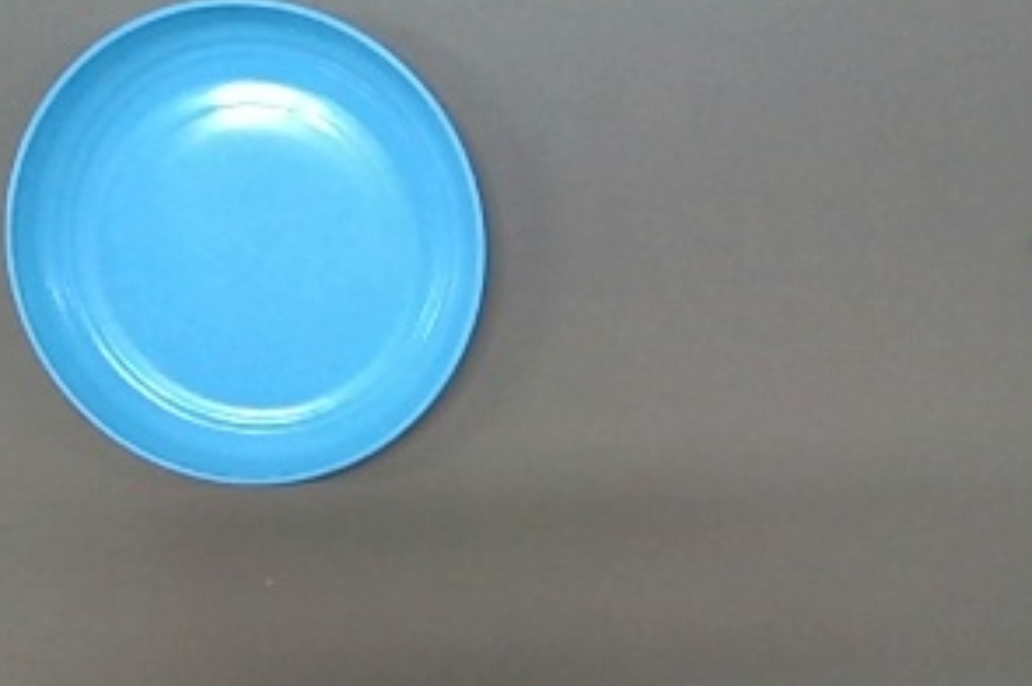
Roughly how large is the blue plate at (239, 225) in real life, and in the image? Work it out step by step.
True size: about 19.5 cm
Edges: (246, 1), (246, 481)
Size in the image = 481 - 1 = 480 px
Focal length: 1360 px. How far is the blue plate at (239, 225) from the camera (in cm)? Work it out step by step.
Depth = focal length * true size / size in the image = 1360 * 19.5 / 480 = 55.2 cm
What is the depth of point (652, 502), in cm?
59.8
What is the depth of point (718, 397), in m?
0.586
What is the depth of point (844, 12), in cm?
54.7
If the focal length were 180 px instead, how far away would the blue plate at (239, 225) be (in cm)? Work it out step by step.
Depth = focal length * true size / size in the image = 180 * 19.5 / 480 = 7.3 cm
